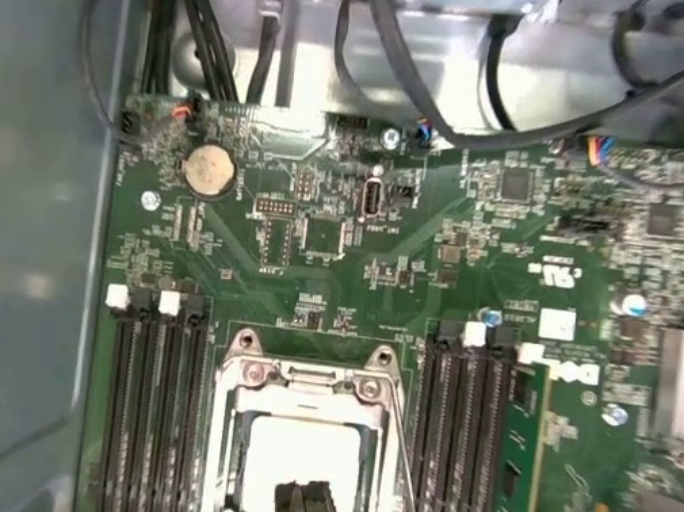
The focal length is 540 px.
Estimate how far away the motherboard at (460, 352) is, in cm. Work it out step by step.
Actual size ≈ 22.9 cm
Endpoints: (95, 341), (680, 360)
Size in the image = √((680 − 95)² + (360 − 341)²) = 585 px
Distance = focal length × actual size / size in the image = 540 × 22.9 / 585 = 21.1 cm
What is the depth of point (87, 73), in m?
0.184
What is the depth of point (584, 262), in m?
0.212
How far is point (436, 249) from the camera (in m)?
0.215
